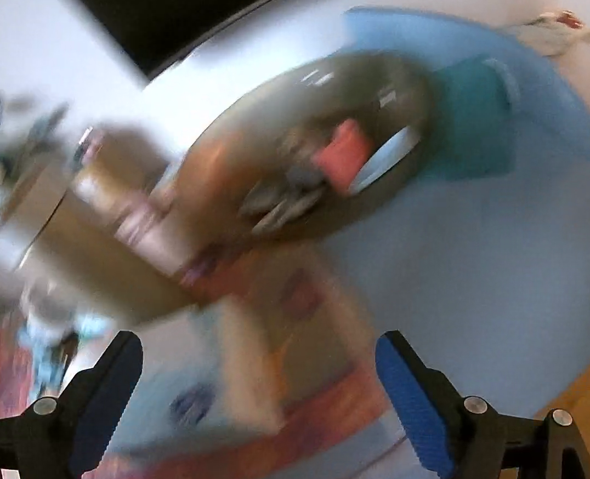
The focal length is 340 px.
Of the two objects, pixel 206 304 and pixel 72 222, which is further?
pixel 206 304

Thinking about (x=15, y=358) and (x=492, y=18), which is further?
(x=492, y=18)

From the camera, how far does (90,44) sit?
0.41 metres

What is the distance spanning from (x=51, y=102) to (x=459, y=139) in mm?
603

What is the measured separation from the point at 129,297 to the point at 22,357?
0.47 metres

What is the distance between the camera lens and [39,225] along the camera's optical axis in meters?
0.17

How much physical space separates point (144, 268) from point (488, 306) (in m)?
0.25

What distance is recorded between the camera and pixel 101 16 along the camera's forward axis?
32.1cm

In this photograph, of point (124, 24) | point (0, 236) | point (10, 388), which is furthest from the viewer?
point (10, 388)

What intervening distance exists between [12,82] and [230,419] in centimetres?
61.4

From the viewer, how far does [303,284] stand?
0.902 ft

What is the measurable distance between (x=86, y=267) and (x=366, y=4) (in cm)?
61.8

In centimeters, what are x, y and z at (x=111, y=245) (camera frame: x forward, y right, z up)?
(21.8, -13.1, -0.4)

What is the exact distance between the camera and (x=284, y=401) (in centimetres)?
21.9

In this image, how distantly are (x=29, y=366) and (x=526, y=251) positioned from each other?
0.69 m

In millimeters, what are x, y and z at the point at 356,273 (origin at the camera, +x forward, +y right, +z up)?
(260, 48, -26)

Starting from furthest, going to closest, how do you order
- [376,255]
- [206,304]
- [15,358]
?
1. [15,358]
2. [206,304]
3. [376,255]

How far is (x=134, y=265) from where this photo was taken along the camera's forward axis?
233 mm

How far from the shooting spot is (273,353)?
0.25 meters

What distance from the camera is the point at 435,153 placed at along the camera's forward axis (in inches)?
10.53

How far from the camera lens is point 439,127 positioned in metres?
0.26

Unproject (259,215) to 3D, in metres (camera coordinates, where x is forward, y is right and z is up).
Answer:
(0.339, -0.036, 0.024)

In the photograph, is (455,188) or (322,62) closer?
(455,188)
